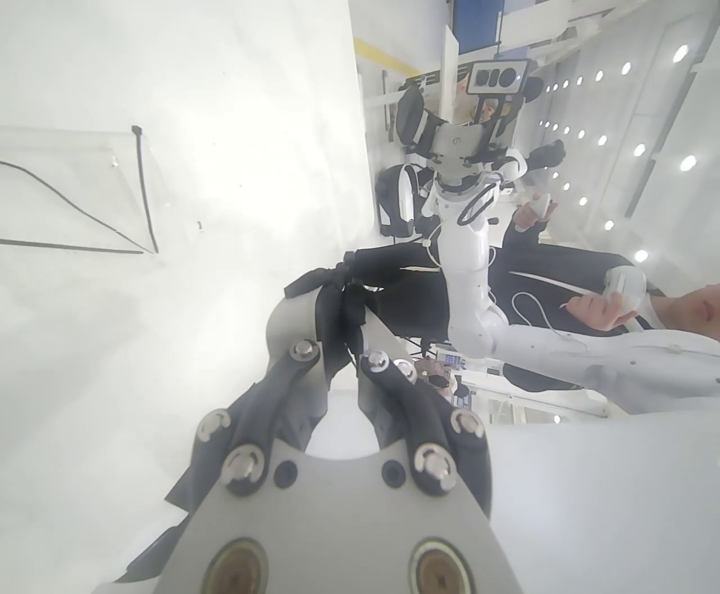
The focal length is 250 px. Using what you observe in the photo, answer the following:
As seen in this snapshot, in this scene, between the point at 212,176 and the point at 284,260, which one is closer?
the point at 212,176

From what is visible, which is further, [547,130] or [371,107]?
[547,130]

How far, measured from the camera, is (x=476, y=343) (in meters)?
0.563

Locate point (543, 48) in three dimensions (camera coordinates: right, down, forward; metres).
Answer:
(3.611, -4.518, 4.597)

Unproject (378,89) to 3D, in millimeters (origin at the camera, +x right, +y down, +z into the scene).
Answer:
(294, -1881, 2299)

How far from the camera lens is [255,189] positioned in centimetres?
32.8

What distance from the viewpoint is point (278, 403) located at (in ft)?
0.245

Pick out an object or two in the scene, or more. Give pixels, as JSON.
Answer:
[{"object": "clear sheet", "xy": [72, 185]}]

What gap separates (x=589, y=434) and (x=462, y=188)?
13.54 inches

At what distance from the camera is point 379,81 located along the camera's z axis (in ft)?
7.558

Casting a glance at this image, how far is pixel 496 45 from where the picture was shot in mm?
4181

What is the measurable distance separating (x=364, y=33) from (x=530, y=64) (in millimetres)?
2447

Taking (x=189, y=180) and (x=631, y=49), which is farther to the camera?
(x=631, y=49)

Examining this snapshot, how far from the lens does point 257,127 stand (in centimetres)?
32.1

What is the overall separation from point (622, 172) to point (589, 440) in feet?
21.037

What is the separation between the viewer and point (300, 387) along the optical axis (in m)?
0.082

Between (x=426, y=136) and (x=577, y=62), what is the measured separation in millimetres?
7577

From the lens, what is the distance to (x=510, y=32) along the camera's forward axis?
164.64 inches
